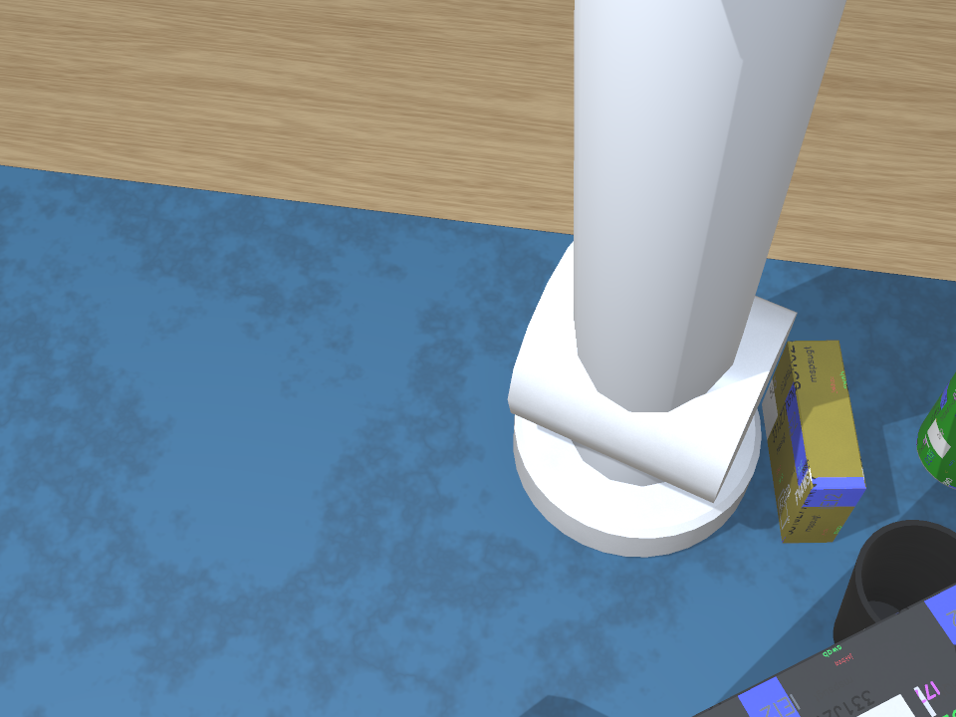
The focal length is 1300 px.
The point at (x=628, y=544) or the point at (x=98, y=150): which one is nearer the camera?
point at (x=628, y=544)
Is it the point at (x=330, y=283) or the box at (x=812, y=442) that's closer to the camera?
box at (x=812, y=442)
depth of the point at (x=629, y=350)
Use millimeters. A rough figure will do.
556
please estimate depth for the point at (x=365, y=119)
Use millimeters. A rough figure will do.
2007
